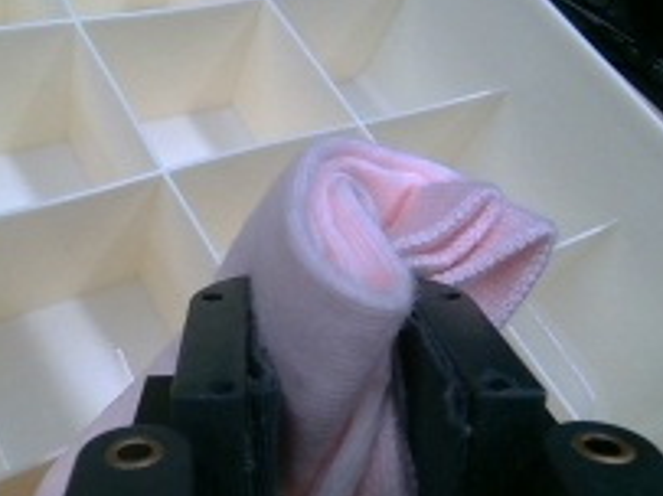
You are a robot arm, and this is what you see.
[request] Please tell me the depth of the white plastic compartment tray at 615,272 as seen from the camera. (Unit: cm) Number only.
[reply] 22.8
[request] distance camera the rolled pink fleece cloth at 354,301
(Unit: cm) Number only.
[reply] 8.7
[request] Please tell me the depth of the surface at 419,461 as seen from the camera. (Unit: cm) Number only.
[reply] 8.5
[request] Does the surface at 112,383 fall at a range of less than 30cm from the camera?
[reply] yes
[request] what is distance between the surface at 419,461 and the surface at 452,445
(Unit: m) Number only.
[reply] 0.012
